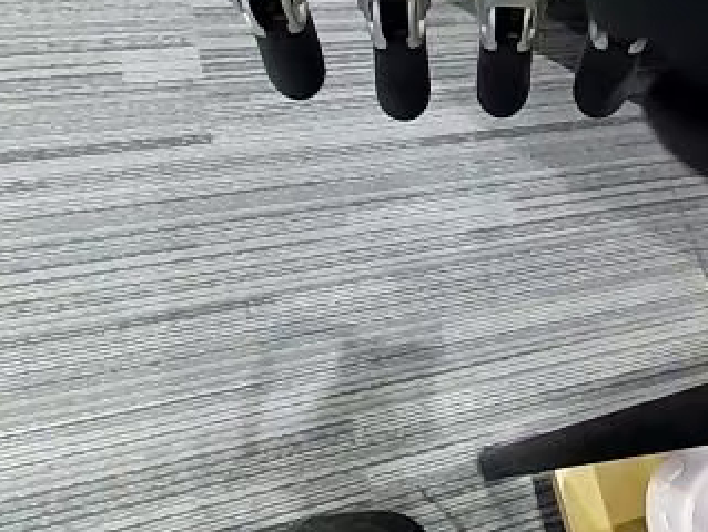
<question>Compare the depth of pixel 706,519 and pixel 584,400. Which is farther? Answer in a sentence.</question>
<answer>Pixel 584,400, it's more distant.</answer>
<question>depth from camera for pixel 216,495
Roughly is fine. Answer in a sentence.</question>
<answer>I'd estimate 0.60 m.</answer>
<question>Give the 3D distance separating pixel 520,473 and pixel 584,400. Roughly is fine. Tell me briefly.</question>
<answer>0.18 m or so.</answer>
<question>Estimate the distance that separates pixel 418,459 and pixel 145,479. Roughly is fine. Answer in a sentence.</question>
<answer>I'd say 0.23 m.</answer>
